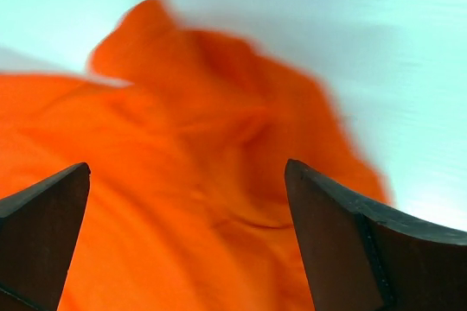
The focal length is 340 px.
### Along the approach direction, how far must the gripper still advance to reach the orange cloth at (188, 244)? Reply in plain English.
The forward offset of the orange cloth from the gripper's fingertips along the approach axis is 0.8 in.

